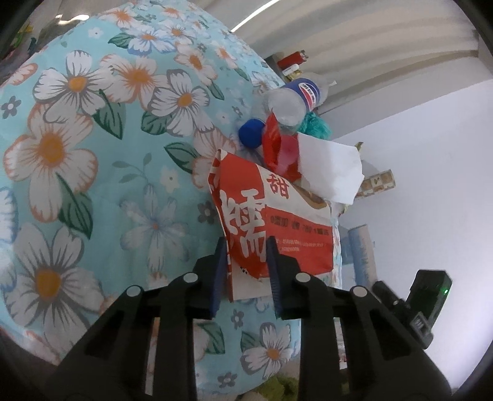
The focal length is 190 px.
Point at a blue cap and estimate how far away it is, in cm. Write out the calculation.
Pixel: (251, 134)
Edges: (248, 148), (253, 118)
Size in the image = sqrt((253 - 248)^2 + (148 - 118)^2) = 30 px
Actual size: about 3.4 cm
Depth = focal length * actual size / size in the image = 190 * 3.4 / 30 = 21.5 cm
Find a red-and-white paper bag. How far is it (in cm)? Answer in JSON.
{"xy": [271, 216], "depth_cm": 13.8}
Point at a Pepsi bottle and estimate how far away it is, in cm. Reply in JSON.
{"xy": [296, 99], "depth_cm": 22.6}
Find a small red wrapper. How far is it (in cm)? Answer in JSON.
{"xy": [274, 145], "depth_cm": 18.7}
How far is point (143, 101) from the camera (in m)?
0.117
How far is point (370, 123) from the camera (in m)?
1.119
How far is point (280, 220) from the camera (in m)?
0.145
